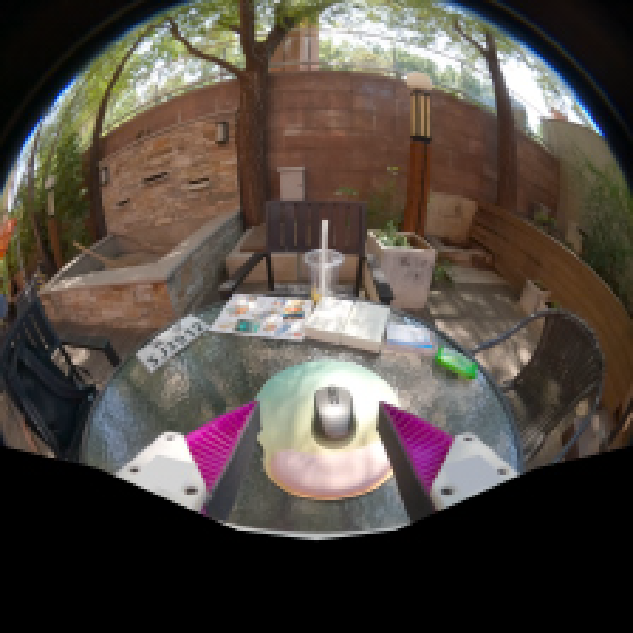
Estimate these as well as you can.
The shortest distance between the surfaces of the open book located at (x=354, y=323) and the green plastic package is 11.0 cm.
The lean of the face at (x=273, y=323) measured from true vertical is 89°.
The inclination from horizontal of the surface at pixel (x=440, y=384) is 0°.
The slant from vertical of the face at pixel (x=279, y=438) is 88°.
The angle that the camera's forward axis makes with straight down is 54°.
